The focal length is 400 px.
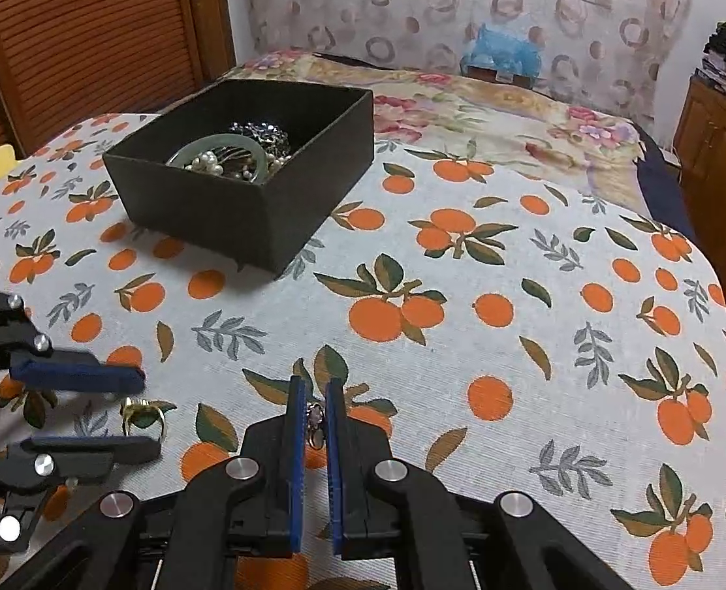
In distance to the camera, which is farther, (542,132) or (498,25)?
(498,25)

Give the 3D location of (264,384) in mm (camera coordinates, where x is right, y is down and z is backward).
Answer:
(-42, 39, -167)

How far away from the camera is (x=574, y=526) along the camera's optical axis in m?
0.123

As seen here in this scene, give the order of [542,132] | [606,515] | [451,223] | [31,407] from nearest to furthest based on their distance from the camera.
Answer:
[606,515], [31,407], [451,223], [542,132]

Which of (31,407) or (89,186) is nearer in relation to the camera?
(31,407)

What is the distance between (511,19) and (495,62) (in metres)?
0.259

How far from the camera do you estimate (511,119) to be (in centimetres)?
103.6

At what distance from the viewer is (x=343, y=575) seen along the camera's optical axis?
0.116 meters

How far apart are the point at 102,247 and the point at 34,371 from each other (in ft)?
0.443

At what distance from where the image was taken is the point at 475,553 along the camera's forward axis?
0.232 ft

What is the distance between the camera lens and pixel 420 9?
5.274ft

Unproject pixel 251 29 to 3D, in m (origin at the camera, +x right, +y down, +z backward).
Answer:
(-0.603, -1.559, -1.911)

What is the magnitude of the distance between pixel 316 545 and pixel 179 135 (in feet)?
0.887

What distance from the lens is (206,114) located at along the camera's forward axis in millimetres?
269

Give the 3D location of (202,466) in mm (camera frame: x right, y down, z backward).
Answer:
(-62, 69, -140)

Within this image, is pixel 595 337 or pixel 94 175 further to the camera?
pixel 94 175

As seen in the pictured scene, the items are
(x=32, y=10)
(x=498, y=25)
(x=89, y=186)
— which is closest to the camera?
(x=89, y=186)

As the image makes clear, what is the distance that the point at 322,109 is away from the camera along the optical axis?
0.855 ft

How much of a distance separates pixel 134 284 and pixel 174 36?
126.0 cm

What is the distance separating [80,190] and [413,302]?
296 mm

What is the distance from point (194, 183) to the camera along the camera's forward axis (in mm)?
182

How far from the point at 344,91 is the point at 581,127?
3.672 feet

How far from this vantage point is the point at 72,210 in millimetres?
258
